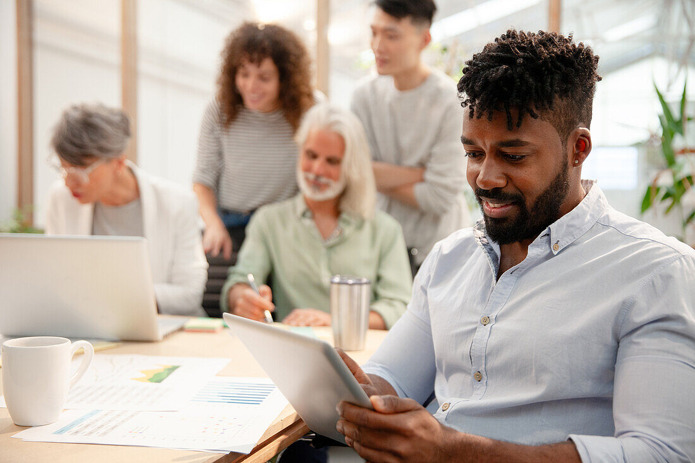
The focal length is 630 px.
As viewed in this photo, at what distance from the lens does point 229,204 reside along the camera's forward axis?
111 inches

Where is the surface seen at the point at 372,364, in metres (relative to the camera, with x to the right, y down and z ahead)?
(0.05, 0.27, 1.29)

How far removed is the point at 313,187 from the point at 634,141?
2.00 metres

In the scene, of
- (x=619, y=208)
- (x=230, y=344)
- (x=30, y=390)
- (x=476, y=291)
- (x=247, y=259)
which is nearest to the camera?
(x=30, y=390)

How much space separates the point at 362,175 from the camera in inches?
91.3

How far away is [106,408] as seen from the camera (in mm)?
1080

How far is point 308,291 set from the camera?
7.34ft

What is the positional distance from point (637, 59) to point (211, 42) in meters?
2.81

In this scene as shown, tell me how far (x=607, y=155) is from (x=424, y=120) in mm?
1332

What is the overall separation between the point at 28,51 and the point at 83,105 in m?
3.08

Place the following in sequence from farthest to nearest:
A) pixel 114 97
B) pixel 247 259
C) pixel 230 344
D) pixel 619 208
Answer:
pixel 114 97
pixel 619 208
pixel 247 259
pixel 230 344

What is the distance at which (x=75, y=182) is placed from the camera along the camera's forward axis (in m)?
2.32

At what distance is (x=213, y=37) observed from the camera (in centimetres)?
451

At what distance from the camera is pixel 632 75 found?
3.38 meters

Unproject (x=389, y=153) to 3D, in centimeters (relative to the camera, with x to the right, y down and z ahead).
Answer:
(18, -34, 275)

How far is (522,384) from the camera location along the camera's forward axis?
1.06 m

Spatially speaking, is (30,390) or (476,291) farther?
(476,291)

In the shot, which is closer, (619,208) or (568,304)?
(568,304)

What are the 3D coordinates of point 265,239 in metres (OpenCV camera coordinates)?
(-0.30, 0.03, 2.30)

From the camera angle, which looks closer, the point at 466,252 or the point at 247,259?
the point at 466,252

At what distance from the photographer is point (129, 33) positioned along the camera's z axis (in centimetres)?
459

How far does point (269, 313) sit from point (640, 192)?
8.09 ft

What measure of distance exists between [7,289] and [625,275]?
1321 millimetres
